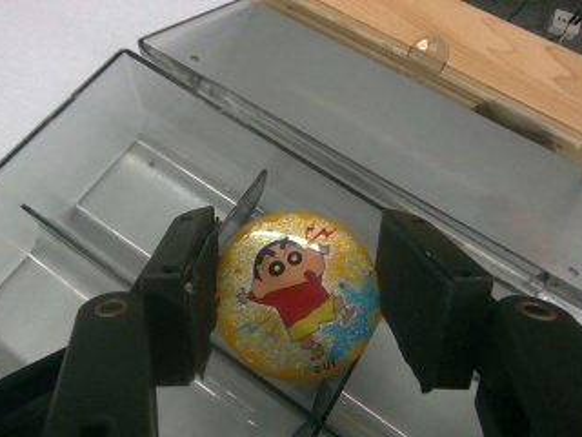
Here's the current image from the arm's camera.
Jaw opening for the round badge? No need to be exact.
Looks like 4 centimetres.

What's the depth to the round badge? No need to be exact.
9 centimetres, roughly.

